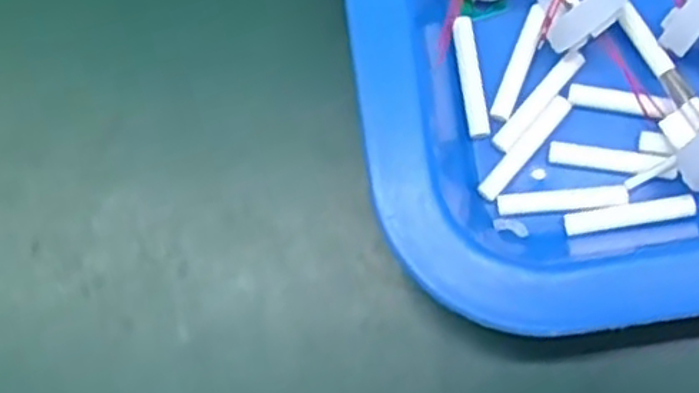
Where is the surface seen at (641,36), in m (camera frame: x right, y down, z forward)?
(0.069, -0.038, 0.210)

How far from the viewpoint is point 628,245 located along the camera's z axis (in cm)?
20.8

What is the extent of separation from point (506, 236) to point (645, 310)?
4.2 cm

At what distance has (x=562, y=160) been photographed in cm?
21.3

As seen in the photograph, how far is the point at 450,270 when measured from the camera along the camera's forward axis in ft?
0.604

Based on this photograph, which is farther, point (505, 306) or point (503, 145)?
point (503, 145)

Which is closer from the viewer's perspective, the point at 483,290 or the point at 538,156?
the point at 483,290

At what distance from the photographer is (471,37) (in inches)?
8.66

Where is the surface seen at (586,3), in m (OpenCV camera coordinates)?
(0.057, -0.046, 0.214)

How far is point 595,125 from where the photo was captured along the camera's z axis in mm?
214

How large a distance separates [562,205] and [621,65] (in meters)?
0.036

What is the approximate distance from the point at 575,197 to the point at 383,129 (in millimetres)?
51

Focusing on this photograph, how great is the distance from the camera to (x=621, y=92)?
8.30 inches

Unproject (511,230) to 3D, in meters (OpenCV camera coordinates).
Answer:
(0.038, 0.008, 0.211)

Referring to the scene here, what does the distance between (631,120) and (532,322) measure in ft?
0.198

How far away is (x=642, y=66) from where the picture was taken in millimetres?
208

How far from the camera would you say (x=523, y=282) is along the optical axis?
182mm

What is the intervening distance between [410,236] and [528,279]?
2.5cm

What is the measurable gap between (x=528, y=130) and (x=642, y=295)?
52mm

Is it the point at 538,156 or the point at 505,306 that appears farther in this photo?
the point at 538,156

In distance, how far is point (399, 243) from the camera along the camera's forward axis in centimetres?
18.6
